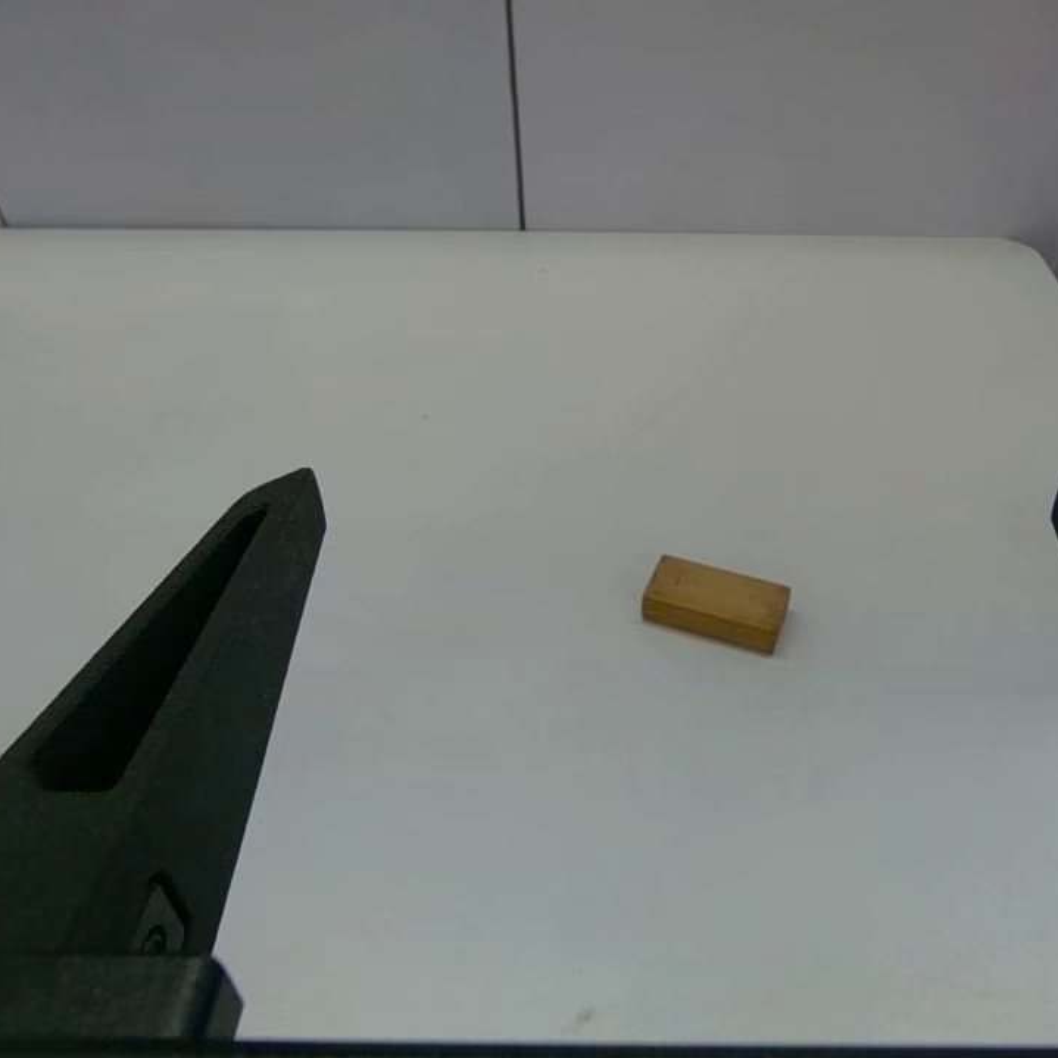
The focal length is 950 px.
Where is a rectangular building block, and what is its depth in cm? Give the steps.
Location: (715, 602)
Edge pixels: (646, 586), (784, 622)
Size in the image = sqrt((784 - 646)^2 + (622 - 586)^2) = 143 px
Physical size: about 5.6 cm
Distance from the camera = focal length * physical size / size in the image = 950 * 5.6 / 143 = 37.2 cm
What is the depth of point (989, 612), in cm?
39.0
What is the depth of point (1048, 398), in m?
0.51
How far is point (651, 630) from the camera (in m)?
0.38
